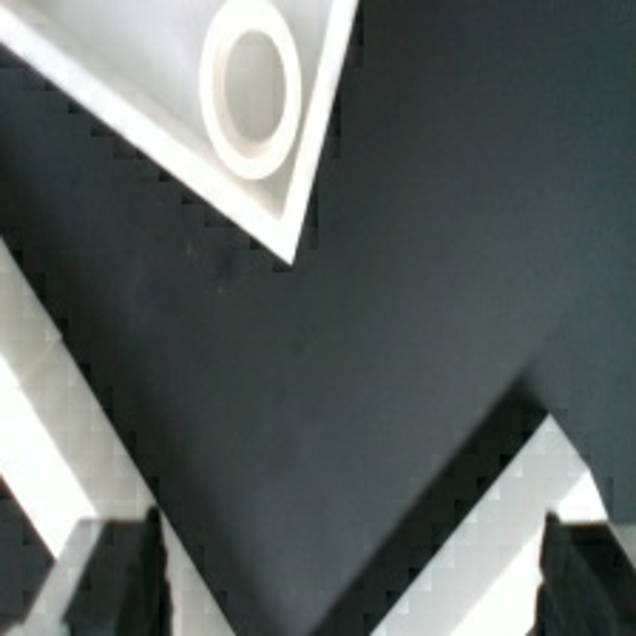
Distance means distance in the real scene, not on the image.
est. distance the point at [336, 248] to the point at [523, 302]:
8 centimeters.
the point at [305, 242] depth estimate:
18 centimeters.
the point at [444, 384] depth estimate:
20 centimeters.
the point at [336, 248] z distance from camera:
18 centimeters.
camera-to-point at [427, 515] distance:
21 centimeters.
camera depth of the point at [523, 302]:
19 centimeters.
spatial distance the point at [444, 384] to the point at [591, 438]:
7 centimeters.
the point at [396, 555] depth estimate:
21 centimeters.
